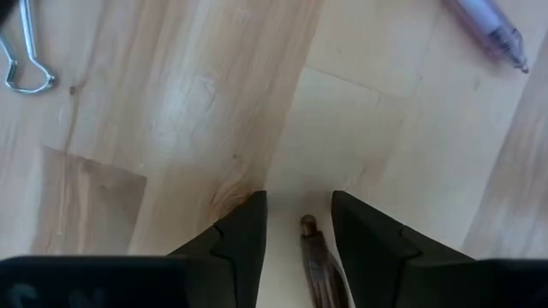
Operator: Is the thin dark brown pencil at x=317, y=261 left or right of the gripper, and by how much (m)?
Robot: right: 0.006 meters
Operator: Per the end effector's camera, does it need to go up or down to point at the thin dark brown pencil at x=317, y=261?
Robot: down
